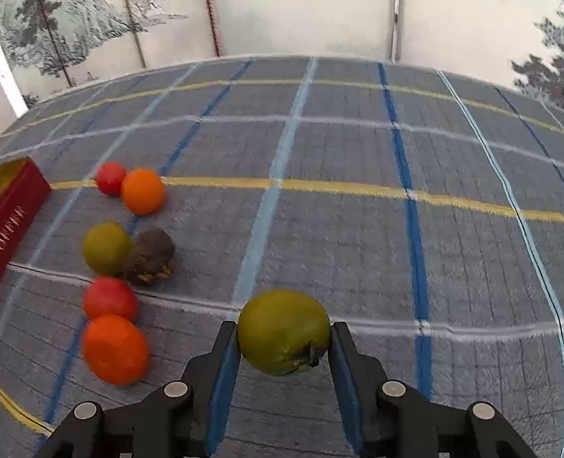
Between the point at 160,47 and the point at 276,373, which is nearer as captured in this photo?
the point at 276,373

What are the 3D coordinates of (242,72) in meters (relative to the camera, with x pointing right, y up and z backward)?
(-0.059, 0.241, -0.427)

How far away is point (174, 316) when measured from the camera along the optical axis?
6.71 inches

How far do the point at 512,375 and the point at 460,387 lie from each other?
3.7 centimetres

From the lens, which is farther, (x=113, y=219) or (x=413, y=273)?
(x=113, y=219)

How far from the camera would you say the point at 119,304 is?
0.506 feet

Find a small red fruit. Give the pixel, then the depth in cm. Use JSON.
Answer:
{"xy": [110, 178], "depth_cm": 24.0}

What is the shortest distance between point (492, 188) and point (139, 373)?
296mm

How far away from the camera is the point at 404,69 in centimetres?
41.6

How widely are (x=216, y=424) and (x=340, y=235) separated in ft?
0.499

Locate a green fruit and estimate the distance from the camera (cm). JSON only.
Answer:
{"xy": [284, 330], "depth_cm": 10.3}

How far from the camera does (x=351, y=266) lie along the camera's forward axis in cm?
18.4

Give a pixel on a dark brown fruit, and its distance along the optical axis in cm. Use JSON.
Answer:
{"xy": [149, 256], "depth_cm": 17.0}

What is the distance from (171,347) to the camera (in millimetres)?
157

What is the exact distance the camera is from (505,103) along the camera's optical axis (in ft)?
1.148

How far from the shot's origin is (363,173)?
0.792ft

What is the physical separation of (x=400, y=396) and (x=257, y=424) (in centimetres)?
8.8

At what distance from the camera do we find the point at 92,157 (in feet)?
1.018

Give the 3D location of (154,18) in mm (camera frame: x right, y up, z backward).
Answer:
(-447, 756, -839)

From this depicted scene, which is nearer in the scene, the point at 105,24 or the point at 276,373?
the point at 276,373
